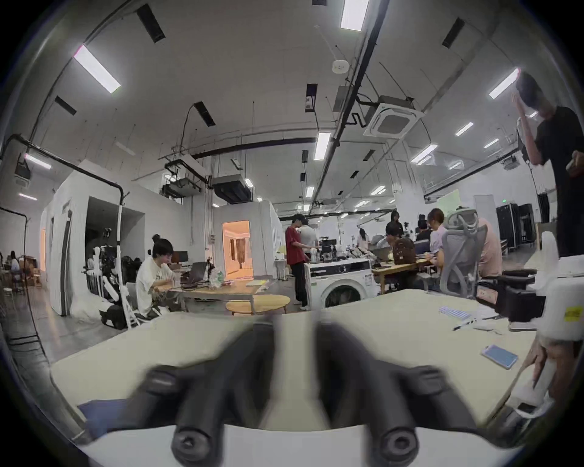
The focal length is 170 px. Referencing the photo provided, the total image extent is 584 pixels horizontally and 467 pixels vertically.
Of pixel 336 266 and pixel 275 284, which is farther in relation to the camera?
pixel 275 284

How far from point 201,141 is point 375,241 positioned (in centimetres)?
628.6

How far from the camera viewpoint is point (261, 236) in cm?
640.1

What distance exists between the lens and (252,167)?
741.3 cm

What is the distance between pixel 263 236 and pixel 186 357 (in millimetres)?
5952

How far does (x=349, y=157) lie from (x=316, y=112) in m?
3.327

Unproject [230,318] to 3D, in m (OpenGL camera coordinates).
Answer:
(-0.420, -0.576, -1.045)

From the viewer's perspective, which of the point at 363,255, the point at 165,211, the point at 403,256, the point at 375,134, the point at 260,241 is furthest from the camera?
the point at 260,241

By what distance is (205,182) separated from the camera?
5.355m

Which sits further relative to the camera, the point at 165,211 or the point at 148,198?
the point at 165,211

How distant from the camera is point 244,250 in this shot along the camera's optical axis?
648.3 cm

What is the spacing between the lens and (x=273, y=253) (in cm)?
630.8

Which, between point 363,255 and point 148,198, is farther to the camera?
point 148,198

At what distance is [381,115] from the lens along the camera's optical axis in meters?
2.468

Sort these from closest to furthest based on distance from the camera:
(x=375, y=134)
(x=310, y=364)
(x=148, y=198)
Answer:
(x=310, y=364)
(x=375, y=134)
(x=148, y=198)

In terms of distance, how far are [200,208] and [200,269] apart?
508.3 centimetres

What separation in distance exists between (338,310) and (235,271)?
592.3cm

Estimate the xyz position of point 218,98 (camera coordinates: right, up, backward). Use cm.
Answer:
(-203.4, 376.4, -354.2)

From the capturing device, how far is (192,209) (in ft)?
18.851

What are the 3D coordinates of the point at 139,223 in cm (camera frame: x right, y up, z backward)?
(-427.0, 29.5, -359.9)

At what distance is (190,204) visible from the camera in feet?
18.853

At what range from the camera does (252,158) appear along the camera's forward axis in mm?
6827

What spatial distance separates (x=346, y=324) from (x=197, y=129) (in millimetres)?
6534
